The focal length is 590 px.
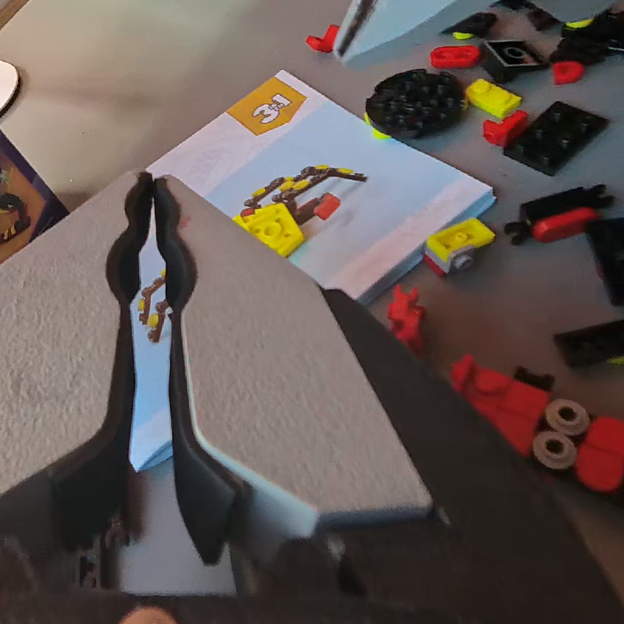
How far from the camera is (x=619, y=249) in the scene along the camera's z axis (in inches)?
7.07

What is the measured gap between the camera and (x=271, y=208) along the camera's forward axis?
0.667 feet

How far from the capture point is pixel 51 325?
82mm

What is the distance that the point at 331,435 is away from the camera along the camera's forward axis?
0.08 meters

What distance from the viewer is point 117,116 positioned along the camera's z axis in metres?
0.26

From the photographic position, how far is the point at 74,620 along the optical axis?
2.03 inches

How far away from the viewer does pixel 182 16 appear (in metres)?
0.28
